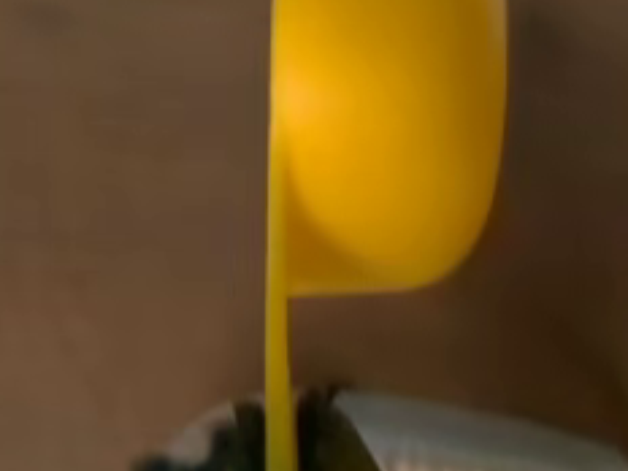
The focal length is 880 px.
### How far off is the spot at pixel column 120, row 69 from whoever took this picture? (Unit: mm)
The spot at pixel column 120, row 69 sits about 375 millimetres away.

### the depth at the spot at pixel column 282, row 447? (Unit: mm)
84 millimetres, roughly.

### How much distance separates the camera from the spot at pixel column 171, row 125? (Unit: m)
Roughly 0.368 metres from the viewpoint.

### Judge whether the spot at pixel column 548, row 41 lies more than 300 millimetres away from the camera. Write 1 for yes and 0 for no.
1

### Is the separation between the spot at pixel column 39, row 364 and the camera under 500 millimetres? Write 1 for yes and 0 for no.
1

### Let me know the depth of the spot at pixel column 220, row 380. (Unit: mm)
It's roughly 334 millimetres from the lens.

